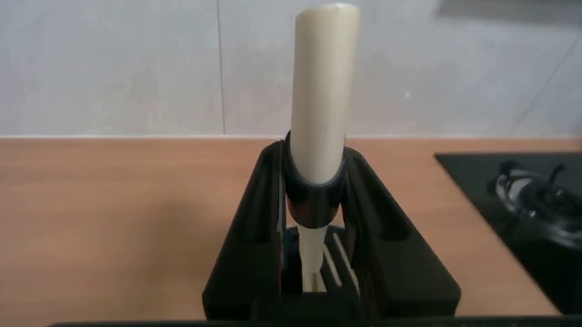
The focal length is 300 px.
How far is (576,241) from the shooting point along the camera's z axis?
564 mm

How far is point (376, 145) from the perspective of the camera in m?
0.73

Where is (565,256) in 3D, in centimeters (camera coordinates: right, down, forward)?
(50.7, 16.4, 53.7)

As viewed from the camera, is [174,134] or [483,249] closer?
[483,249]

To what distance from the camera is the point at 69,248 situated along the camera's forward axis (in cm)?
42.1

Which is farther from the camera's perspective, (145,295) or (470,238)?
(470,238)

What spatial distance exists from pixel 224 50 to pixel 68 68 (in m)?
0.30

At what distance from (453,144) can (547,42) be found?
0.979ft

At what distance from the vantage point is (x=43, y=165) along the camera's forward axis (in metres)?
0.53

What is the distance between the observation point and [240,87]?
0.64 meters

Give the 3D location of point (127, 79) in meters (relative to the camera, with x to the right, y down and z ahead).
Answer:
(-0.332, -0.181, 0.602)

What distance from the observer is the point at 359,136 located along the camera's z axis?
76.2 centimetres

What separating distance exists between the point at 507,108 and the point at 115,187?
3.110 ft

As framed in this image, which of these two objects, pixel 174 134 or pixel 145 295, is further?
pixel 174 134

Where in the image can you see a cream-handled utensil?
[320,100]

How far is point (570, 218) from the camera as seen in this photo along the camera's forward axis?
1.942ft

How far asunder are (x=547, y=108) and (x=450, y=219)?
531mm

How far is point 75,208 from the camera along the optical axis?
1.554ft
